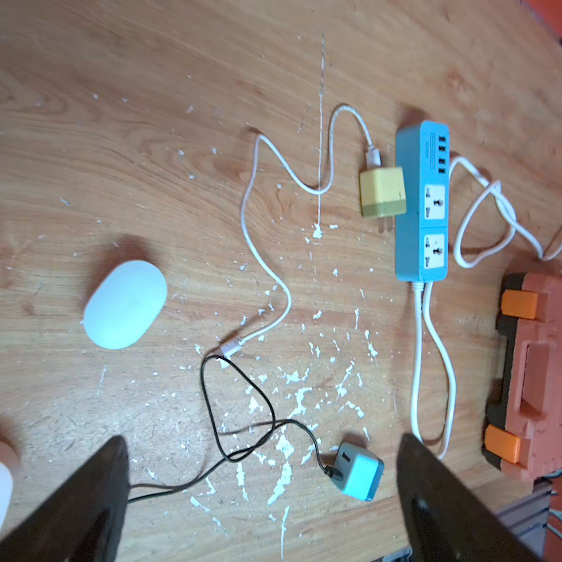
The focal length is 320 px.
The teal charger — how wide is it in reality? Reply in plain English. I'd put it at 4.9cm.
